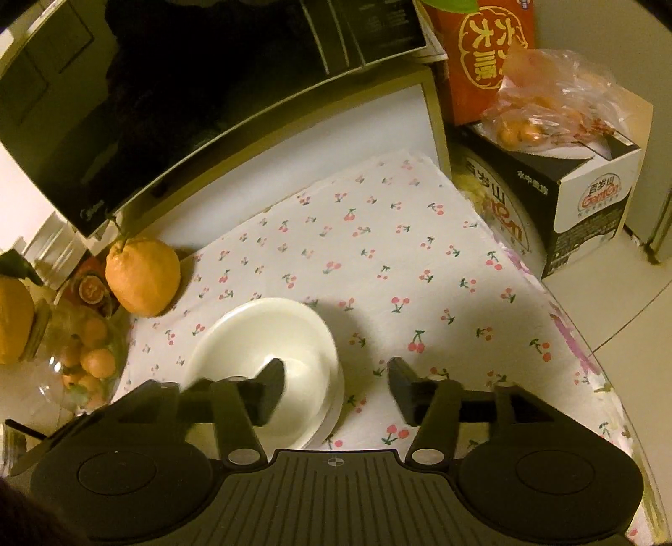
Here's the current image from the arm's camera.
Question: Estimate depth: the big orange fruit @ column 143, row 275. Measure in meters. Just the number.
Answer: 0.296

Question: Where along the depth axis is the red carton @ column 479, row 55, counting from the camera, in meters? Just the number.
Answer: 0.372

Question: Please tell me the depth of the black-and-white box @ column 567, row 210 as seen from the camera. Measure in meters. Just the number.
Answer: 0.379

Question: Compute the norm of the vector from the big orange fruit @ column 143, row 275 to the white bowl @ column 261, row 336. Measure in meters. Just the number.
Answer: 0.193

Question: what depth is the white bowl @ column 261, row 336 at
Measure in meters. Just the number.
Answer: 0.202

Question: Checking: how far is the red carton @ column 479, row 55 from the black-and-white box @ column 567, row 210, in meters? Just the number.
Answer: 0.294

